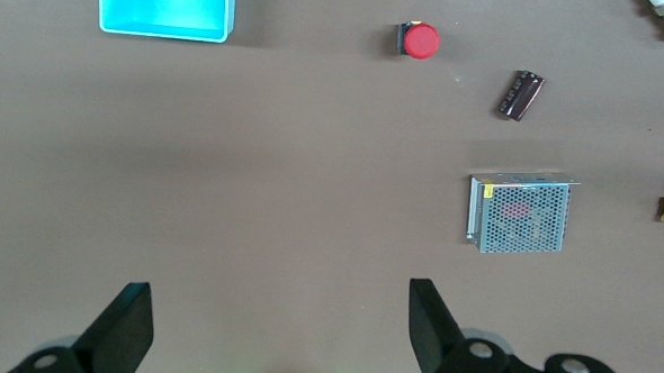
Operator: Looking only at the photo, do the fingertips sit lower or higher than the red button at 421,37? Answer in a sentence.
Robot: The fingertips are lower in the photo.
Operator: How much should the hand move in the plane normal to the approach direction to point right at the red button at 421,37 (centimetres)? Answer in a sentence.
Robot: The in-plane displacement from the gripper axis to the red button at 421,37 amounts to 13.0 centimetres right and 13.1 centimetres up.
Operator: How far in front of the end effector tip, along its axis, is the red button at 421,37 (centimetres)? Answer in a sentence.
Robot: Measured along the approach axis, the fingertips are short of the red button at 421,37 by 32.2 centimetres.
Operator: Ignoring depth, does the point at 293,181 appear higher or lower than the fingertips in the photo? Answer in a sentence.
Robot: In the photo, the point at 293,181 appears higher than the fingertips.
